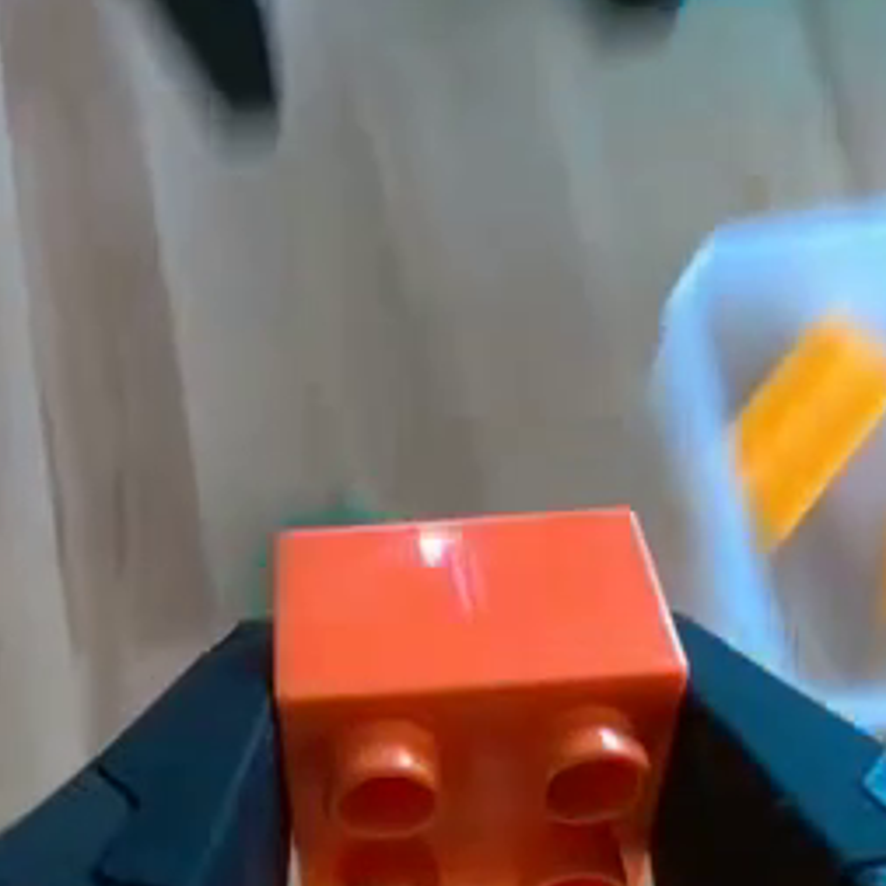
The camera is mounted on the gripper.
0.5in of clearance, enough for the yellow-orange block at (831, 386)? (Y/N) N.
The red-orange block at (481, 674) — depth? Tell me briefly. It's about 3.4in away.
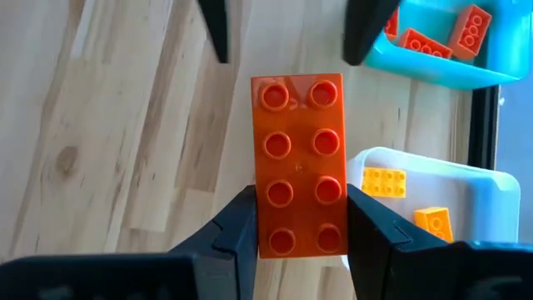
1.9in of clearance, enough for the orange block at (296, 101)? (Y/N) Y.
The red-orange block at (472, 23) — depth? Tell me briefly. It's about 13.9in away.
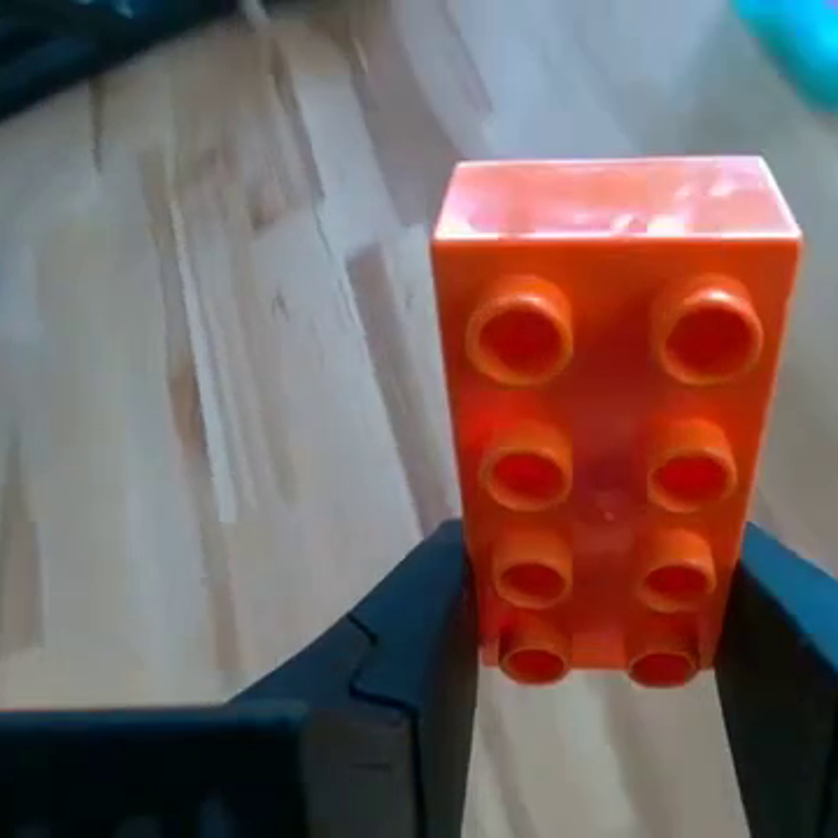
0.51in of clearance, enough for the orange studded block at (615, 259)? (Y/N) N.
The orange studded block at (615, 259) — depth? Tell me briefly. It's about 2.6in away.
